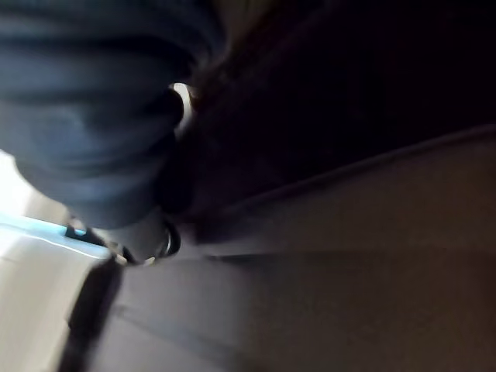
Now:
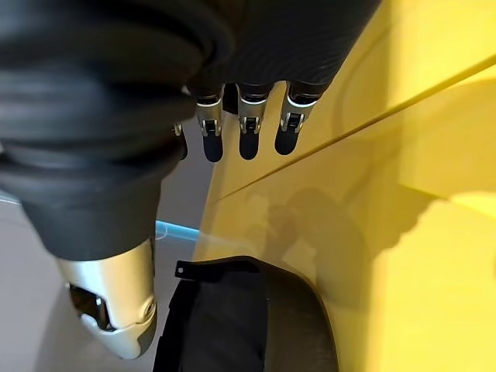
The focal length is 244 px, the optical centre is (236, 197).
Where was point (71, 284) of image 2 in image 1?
on the gripper
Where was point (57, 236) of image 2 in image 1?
on the gripper
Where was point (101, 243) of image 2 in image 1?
on the gripper
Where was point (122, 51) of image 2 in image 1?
on the gripper
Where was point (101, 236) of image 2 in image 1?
on the gripper
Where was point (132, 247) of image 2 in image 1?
on the gripper
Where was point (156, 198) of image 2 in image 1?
on the gripper
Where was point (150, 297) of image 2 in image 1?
on the gripper
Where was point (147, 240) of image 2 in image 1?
on the gripper
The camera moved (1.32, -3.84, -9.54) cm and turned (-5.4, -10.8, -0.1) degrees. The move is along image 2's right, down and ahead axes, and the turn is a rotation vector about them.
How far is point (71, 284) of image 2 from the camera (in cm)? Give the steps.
Match in image 1: it moves with the camera, so can't triangulate
Estimated depth ≈ 7.4 cm
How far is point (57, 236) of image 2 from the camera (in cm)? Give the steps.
Match in image 1: it moves with the camera, so can't triangulate
Estimated depth ≈ 5.9 cm
